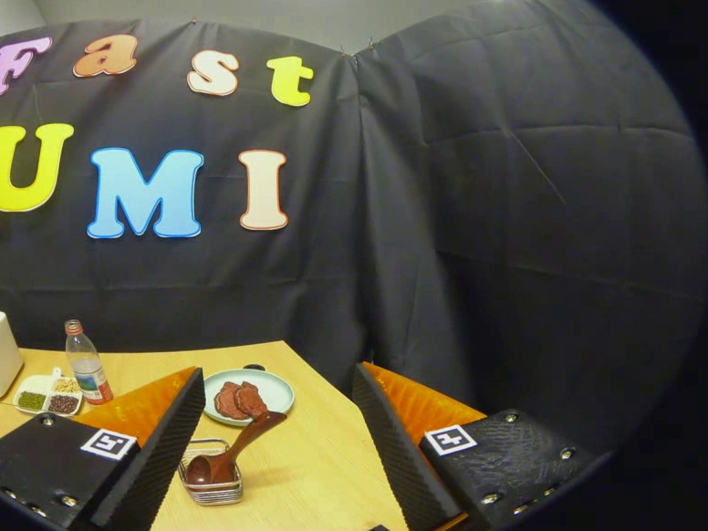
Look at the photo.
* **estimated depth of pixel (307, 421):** 481 millimeters
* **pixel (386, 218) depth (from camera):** 948 millimeters
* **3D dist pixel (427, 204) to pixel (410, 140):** 265 millimeters
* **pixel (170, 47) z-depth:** 600 millimeters
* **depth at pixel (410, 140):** 931 millimeters
